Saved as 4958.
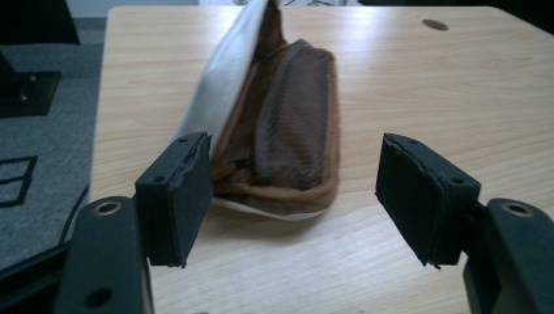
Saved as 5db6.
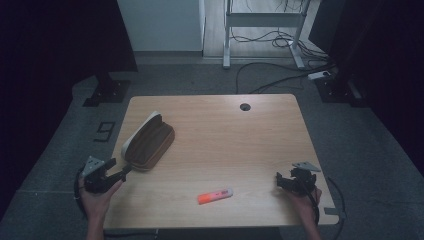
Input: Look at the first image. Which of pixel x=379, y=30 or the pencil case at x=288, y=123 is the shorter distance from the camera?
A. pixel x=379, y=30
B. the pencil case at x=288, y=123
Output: B
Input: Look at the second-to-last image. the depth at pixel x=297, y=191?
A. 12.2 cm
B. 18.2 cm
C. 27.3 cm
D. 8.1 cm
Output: B
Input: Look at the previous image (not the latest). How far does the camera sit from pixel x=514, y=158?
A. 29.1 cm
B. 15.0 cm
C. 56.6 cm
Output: A
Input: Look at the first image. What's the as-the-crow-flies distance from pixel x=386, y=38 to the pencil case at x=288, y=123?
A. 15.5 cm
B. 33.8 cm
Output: B
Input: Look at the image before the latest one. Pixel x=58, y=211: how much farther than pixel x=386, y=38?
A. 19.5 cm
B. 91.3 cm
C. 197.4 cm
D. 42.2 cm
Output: D
